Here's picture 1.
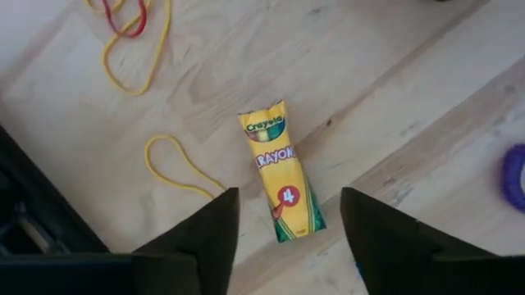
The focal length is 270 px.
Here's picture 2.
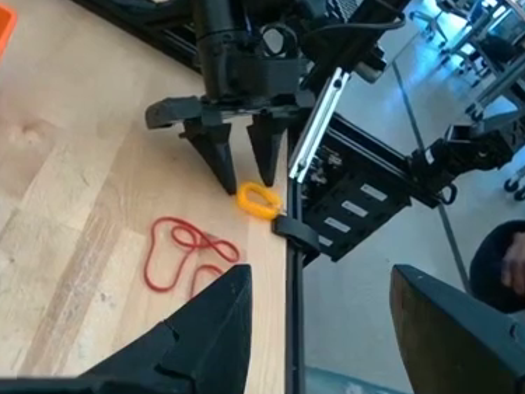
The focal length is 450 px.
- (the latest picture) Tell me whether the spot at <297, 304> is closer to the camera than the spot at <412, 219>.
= Yes
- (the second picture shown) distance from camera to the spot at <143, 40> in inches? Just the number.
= 21.8
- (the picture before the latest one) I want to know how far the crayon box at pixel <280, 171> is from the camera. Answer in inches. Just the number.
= 7.1
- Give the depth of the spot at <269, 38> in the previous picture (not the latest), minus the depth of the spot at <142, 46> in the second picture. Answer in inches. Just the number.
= -14.1
